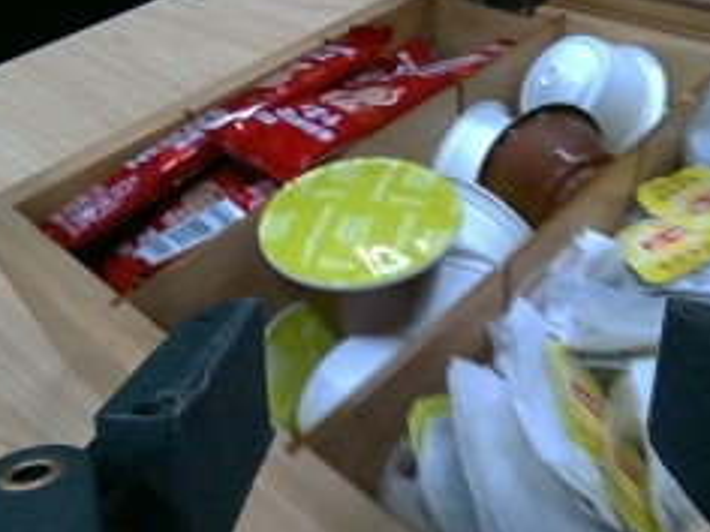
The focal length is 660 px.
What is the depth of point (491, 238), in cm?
20.3
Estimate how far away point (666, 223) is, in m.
0.198
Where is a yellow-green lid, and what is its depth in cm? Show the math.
Pixel: (359, 223)
Endpoints: (260, 223), (458, 223)
Apparent size = 458 − 260 = 198 px
Physical size ≈ 5.2 cm
Depth = focal length × physical size ÷ apparent size = 660 × 5.2 ÷ 198 = 17.3 cm
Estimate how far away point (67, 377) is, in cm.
25.2
